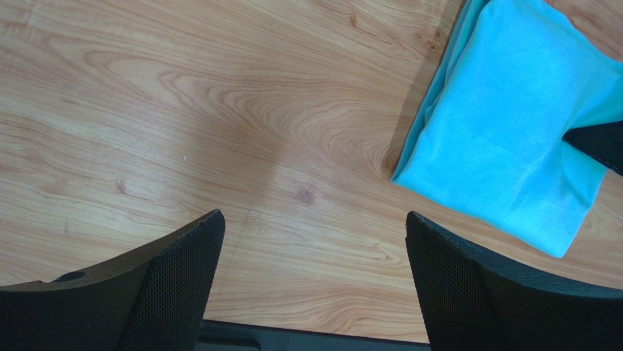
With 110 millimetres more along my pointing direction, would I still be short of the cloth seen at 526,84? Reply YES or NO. YES
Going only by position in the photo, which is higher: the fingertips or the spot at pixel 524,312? the fingertips
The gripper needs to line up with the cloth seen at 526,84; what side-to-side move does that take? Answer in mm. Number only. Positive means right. 184
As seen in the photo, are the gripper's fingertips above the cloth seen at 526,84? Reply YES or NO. NO
